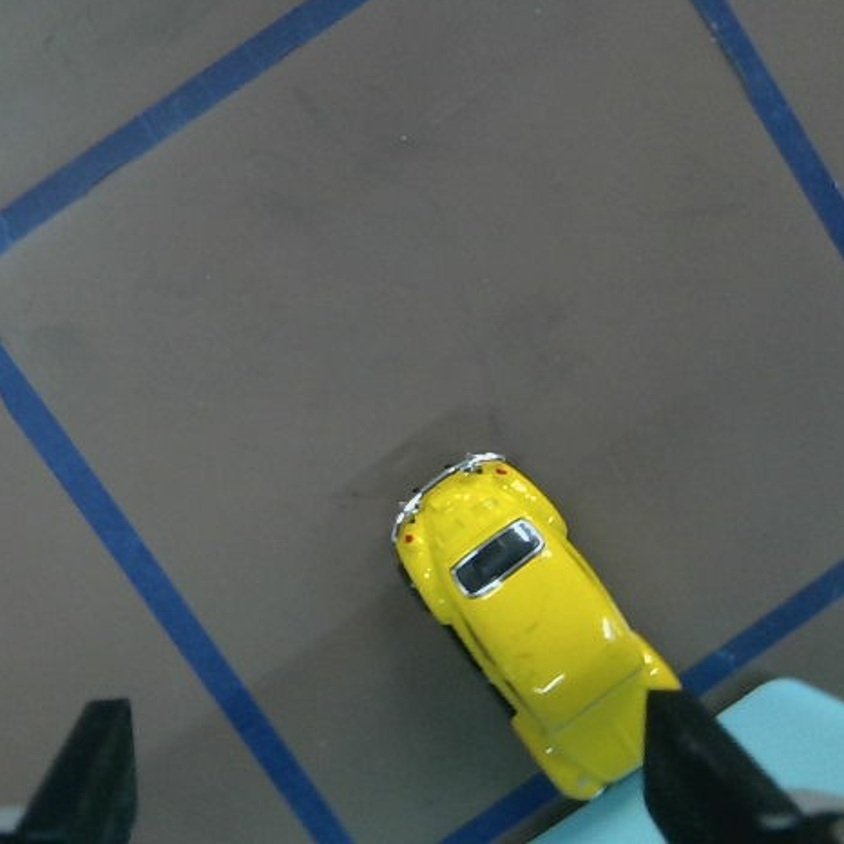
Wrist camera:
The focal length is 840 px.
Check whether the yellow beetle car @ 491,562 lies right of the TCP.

Yes

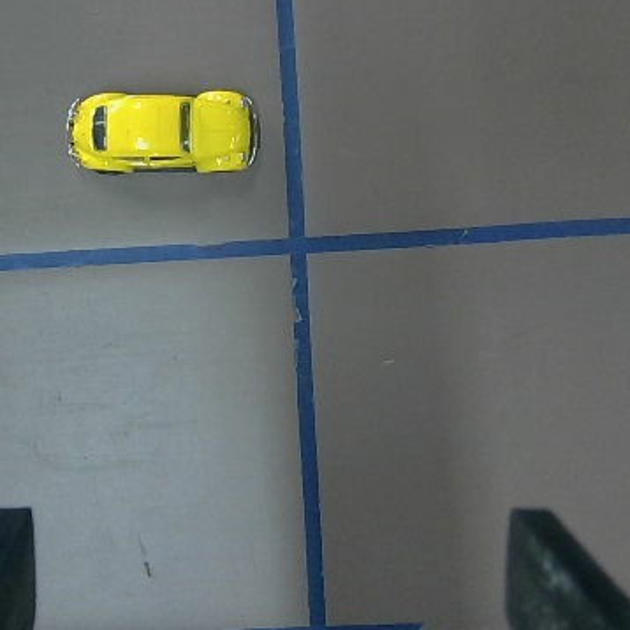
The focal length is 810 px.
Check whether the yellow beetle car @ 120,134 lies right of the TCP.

No

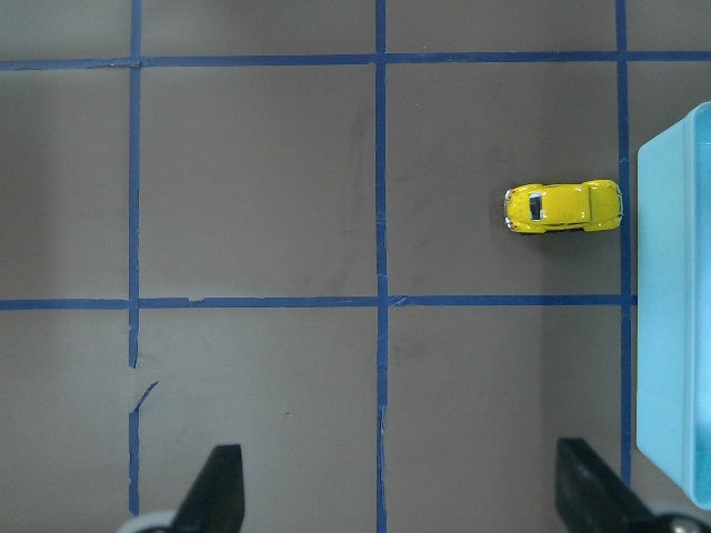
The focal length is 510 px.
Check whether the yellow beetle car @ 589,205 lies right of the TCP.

Yes

